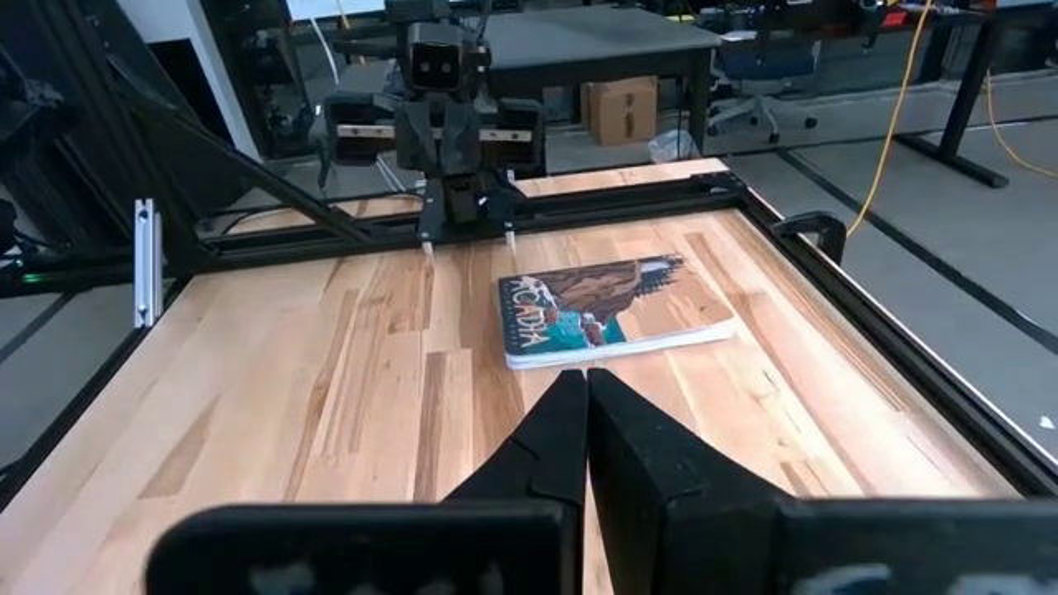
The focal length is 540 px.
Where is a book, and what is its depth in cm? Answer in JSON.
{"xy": [592, 313], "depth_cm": 53.6}
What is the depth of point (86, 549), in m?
0.370
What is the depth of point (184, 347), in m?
0.554
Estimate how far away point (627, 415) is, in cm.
8.2
